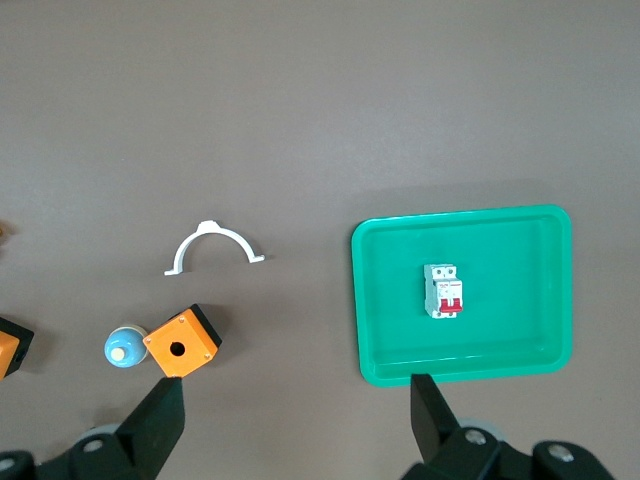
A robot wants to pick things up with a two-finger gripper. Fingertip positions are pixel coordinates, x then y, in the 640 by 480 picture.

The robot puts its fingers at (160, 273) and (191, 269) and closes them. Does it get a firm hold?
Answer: Yes

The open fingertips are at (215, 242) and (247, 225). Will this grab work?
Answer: Yes

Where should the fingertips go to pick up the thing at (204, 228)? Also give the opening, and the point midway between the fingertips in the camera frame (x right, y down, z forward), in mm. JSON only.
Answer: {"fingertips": [[206, 214], [211, 239]], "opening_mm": 37, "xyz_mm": [-171, -22, 586]}

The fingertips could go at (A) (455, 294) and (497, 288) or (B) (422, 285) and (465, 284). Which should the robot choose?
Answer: B

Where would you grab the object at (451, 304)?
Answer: [[421, 275], [464, 308]]

